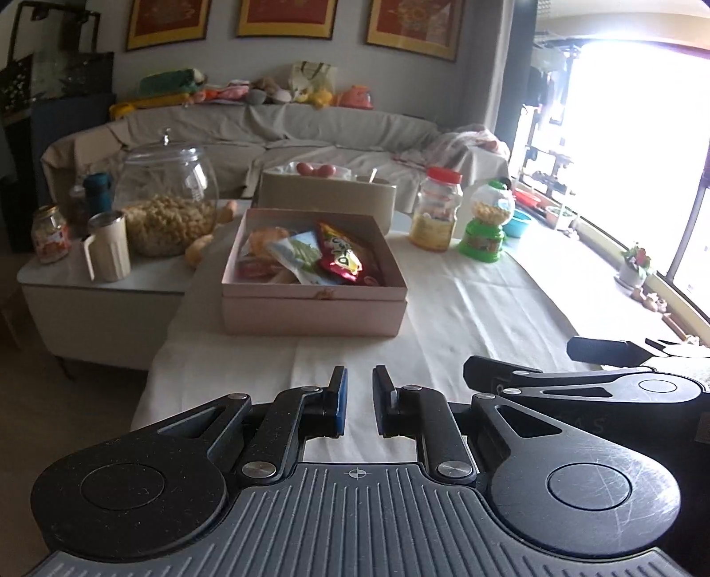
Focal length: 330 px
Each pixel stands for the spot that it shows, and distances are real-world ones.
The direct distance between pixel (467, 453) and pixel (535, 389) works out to 0.070 meters.
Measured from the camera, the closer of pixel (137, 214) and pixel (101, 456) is pixel (101, 456).
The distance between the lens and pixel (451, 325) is 0.420 meters.
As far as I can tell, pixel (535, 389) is 0.115 meters from the camera.
